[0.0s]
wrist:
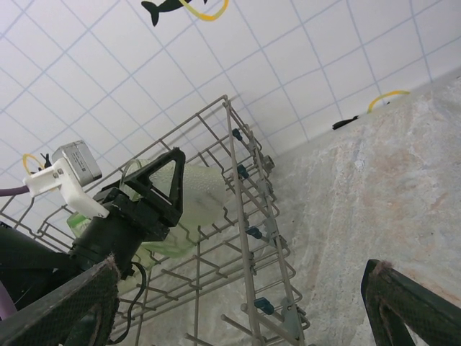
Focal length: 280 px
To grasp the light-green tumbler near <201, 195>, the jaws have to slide left.
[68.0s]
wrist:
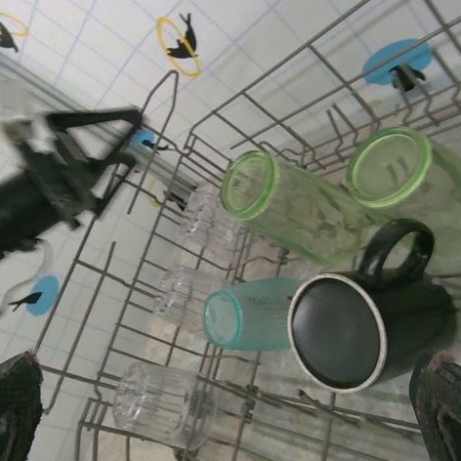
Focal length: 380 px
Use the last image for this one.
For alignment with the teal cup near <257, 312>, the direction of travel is right.
